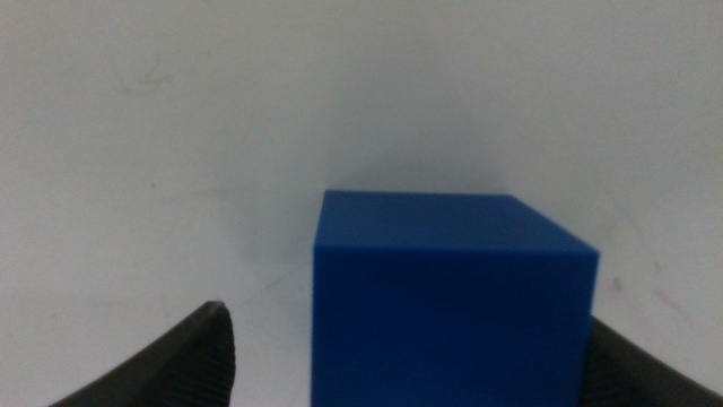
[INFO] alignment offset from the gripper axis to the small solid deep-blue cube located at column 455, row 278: Right by 12mm, up by 25mm.
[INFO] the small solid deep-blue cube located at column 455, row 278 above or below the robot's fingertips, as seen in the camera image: Above.
